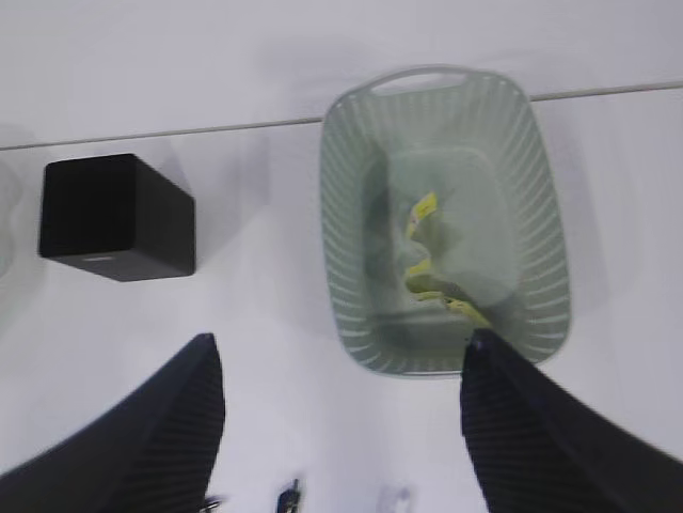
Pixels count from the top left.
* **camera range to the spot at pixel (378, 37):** 49 cm
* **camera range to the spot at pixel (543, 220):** 37 cm
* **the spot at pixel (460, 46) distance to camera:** 48 cm
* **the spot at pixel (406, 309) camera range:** 43 cm
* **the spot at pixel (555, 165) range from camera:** 44 cm
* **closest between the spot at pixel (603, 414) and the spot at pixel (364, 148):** the spot at pixel (603, 414)
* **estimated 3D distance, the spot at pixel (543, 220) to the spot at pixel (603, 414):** 15 cm
